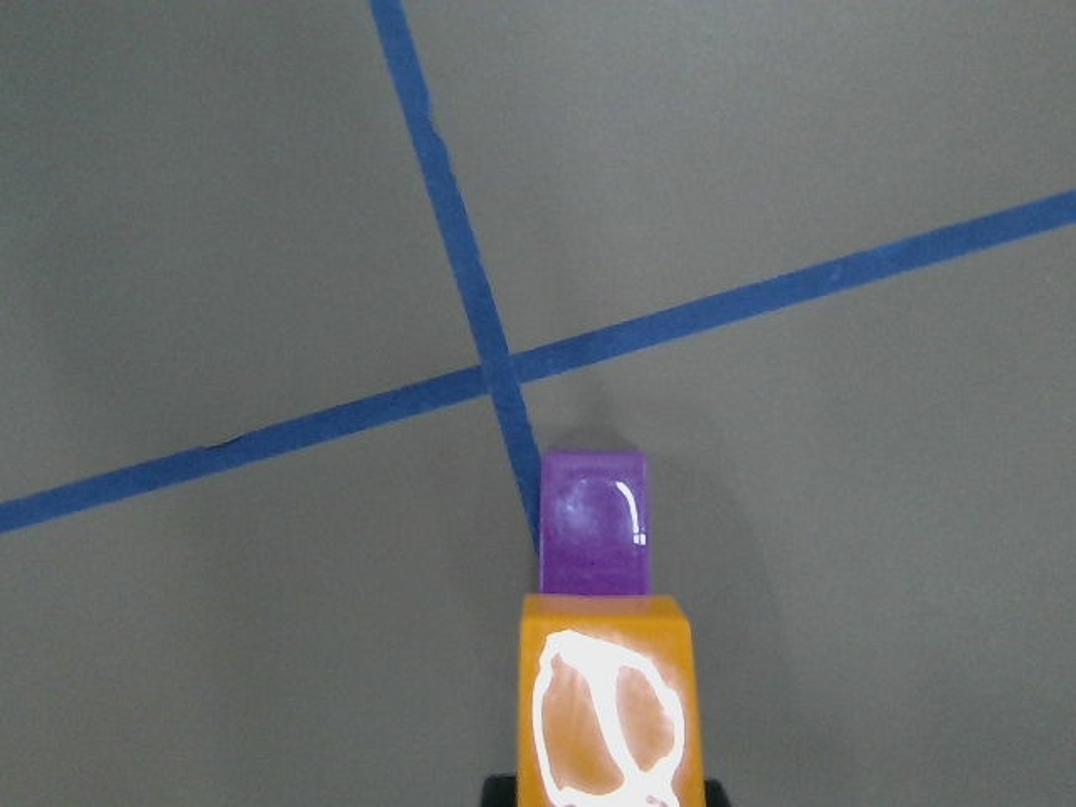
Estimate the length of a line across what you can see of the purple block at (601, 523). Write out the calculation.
True span ≈ 3.1 cm
Edge pixels: (540, 523), (648, 523)
Apparent span = 648 − 540 = 108 px
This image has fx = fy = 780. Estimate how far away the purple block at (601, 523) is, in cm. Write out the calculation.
Distance = focal length × true span ÷ apparent span = 780 × 3.1 ÷ 108 = 22.4 cm
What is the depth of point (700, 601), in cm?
24.9
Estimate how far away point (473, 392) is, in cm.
25.3
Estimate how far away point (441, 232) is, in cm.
25.2
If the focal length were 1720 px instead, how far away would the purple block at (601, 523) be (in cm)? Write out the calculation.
Distance = focal length × true span ÷ apparent span = 1720 × 3.1 ÷ 108 = 49.4 cm
